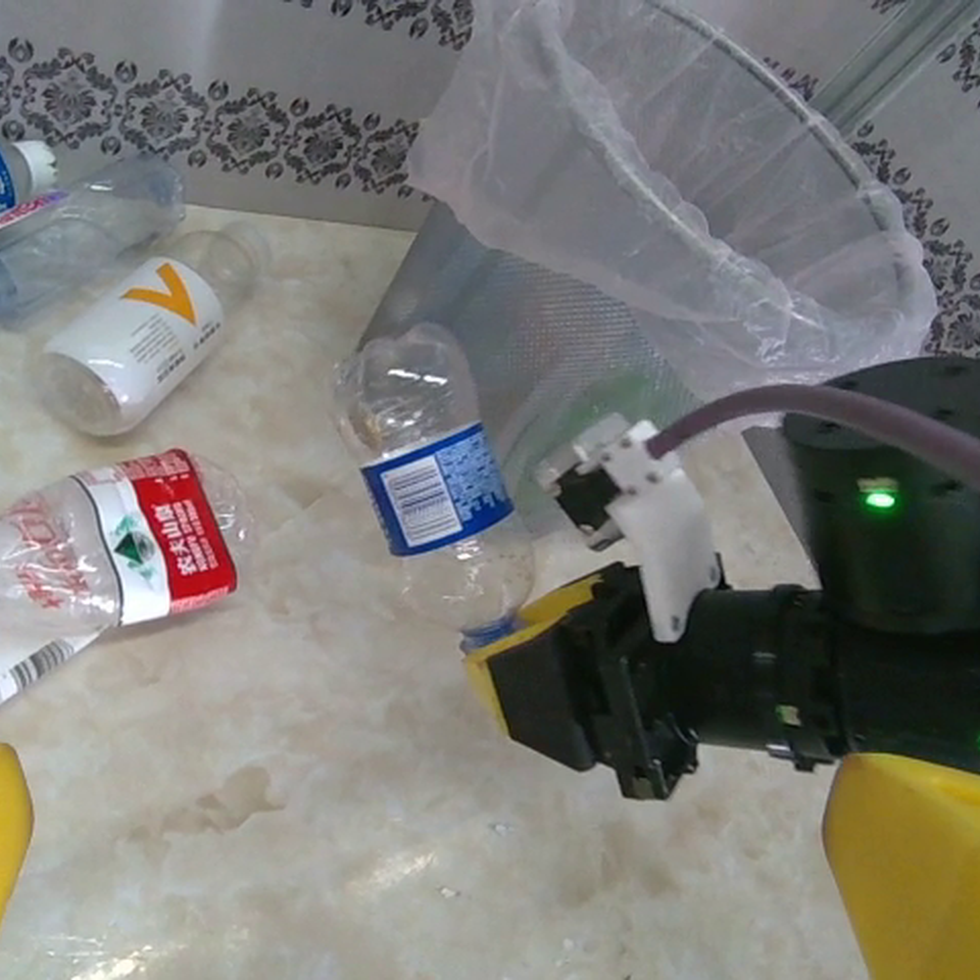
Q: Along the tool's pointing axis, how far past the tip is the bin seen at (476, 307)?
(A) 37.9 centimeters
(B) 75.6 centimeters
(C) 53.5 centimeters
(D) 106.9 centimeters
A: A
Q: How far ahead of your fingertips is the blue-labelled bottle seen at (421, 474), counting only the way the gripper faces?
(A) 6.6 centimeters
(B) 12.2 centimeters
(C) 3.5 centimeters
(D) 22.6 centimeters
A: D
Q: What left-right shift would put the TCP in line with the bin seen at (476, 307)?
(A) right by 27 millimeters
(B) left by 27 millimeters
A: A
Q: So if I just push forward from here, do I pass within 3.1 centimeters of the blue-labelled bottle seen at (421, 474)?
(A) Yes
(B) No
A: B
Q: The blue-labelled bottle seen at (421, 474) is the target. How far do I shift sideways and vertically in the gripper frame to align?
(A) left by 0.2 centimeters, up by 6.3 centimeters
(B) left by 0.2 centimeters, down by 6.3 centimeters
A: B
